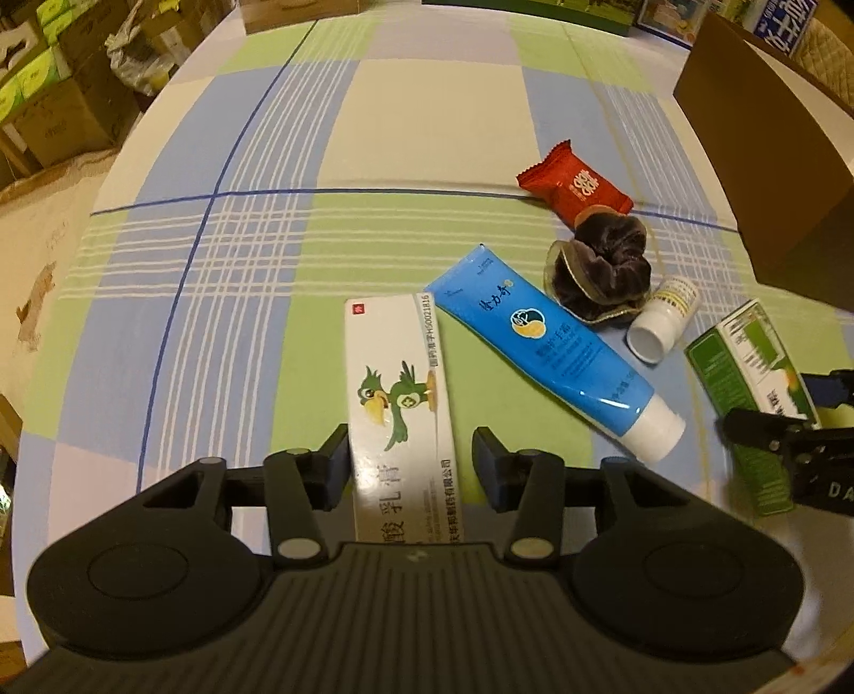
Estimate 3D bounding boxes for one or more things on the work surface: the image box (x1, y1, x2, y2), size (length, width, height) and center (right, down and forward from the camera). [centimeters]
1. white pill bottle: [626, 277, 700, 364], [5.0, 2.5, 2.7], [12.2, -1.4, 18.5] cm
2. brown velvet scrunchie: [544, 206, 651, 325], [5.9, 4.8, 3.5], [8.7, -4.0, 18.9] cm
3. blue tube: [427, 245, 660, 437], [11.5, 4.0, 2.7], [5.4, -0.6, 17.9] cm

